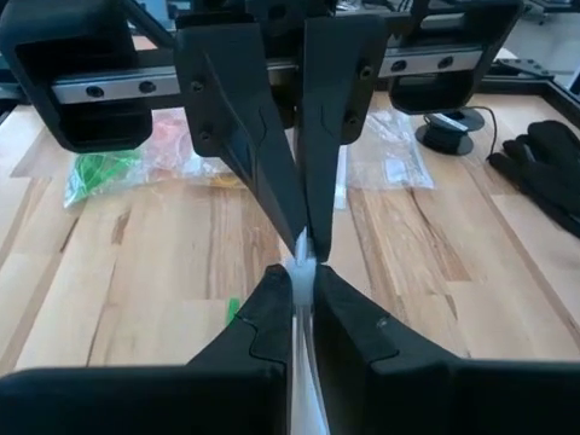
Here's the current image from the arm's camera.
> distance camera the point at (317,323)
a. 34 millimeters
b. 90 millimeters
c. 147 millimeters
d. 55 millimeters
b
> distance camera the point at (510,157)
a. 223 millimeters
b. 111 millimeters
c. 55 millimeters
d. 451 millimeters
d
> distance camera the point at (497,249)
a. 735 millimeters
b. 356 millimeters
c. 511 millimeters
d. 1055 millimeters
b
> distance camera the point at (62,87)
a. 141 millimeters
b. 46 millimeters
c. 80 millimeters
a
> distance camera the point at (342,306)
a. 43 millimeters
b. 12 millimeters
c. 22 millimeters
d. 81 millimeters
d
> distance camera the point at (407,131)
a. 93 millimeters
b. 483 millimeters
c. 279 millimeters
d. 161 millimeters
b
